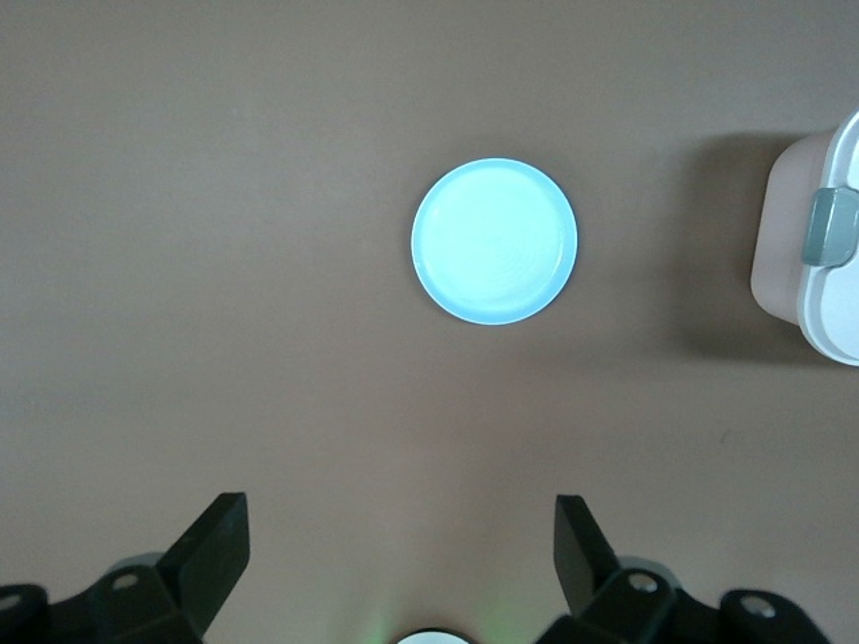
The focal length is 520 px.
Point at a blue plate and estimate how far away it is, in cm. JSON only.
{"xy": [494, 240], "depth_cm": 59.4}
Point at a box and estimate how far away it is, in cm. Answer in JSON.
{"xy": [819, 254], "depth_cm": 44.0}
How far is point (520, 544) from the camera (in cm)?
68.1
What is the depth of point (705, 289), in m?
0.60
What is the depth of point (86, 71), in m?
0.58
